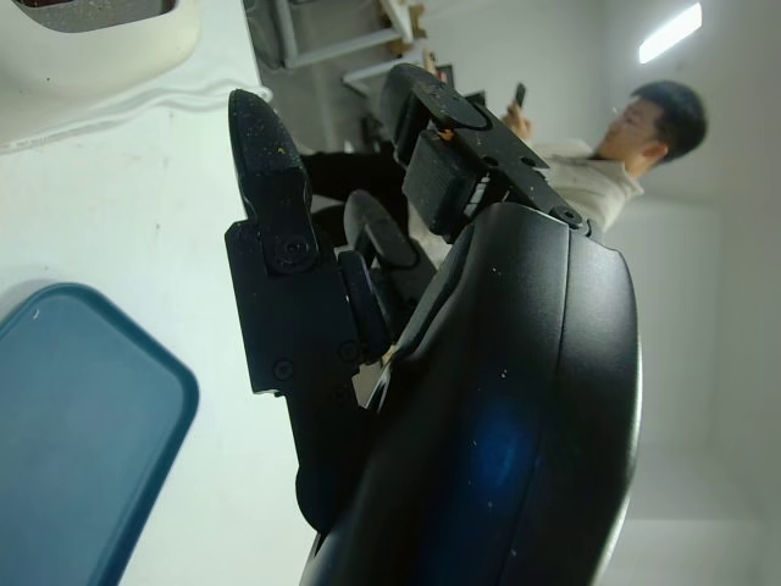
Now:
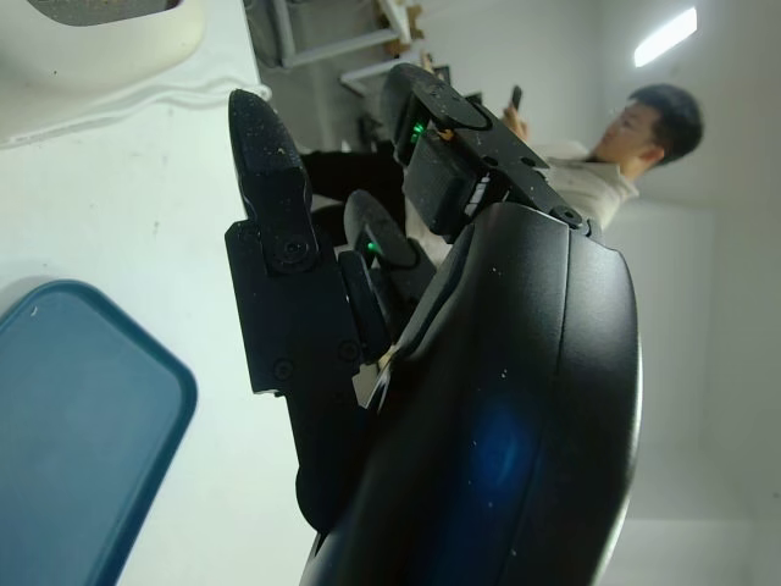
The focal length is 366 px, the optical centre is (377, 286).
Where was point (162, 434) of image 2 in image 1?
[164, 435]
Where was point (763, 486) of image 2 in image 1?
[768, 486]
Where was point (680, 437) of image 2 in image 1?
[685, 437]
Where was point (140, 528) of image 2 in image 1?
[142, 529]
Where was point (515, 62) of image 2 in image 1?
[518, 61]
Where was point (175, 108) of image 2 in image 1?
[175, 110]
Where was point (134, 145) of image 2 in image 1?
[135, 148]
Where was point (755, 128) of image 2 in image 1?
[760, 126]
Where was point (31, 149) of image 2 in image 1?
[31, 153]
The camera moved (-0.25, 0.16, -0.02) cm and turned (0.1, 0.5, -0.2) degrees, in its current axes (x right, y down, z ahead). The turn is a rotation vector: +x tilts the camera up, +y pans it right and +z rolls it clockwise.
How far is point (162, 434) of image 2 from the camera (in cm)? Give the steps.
Same point in image 1: (164, 435)
Lens distortion: small
Without the rotation = (164, 435) rotated by (-0.1, -0.5, 0.2) degrees = (159, 436)
Disparity in x = 159 - 162 = -3 px, too small to triangulate
Depth by eye ≈ 31.8 cm
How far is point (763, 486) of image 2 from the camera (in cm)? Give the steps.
Same point in image 1: (768, 486)
Lens distortion: too large to triangulate
Depth by eye ≈ 247.1 cm
